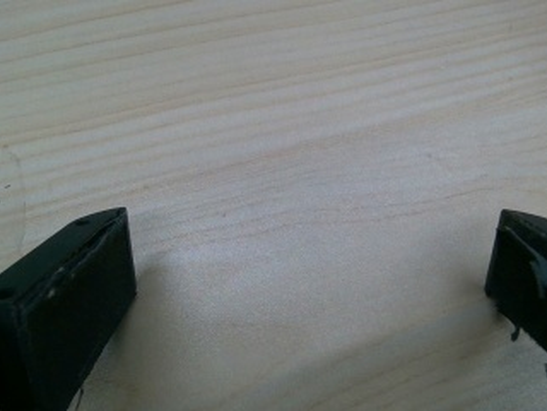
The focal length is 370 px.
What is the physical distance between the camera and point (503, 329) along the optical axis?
124 millimetres

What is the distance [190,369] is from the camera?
0.120 metres

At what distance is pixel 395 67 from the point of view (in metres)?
0.168

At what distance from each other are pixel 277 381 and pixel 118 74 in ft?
0.467

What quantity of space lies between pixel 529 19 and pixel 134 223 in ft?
0.681

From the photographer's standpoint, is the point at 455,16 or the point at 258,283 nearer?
the point at 258,283

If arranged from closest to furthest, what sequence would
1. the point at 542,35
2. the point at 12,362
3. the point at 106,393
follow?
the point at 12,362
the point at 106,393
the point at 542,35

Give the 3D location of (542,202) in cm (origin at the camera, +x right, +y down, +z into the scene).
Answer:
(10.5, -0.1, 14.2)

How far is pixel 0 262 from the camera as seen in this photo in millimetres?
133

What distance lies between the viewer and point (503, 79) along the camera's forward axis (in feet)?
0.541

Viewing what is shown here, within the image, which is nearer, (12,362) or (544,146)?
(12,362)

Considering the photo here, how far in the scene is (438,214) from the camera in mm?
140

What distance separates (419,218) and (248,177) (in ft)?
0.221

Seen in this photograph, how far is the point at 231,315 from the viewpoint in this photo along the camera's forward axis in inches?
4.98

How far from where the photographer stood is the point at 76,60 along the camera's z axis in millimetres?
169

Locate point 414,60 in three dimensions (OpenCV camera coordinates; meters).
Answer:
(0.065, -0.066, 0.169)

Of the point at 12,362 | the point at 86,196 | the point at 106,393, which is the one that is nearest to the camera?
the point at 12,362

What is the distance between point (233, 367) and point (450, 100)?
14.0 centimetres

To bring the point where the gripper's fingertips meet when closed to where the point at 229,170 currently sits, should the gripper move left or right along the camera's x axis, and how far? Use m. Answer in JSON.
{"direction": "left", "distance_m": 0.028}

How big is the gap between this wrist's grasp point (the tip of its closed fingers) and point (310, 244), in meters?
0.024

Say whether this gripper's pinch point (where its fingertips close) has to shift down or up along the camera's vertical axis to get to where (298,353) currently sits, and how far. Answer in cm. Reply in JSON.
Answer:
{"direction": "down", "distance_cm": 4.1}

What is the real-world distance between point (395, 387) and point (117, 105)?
5.99 inches

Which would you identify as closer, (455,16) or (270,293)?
(270,293)

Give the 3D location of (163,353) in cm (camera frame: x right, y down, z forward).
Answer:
(-3.6, 4.9, 12.2)

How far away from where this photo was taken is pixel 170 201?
0.142 metres

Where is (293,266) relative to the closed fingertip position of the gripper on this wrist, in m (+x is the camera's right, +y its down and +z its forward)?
(-0.004, 0.014, 0.020)

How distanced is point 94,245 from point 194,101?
9.5 centimetres
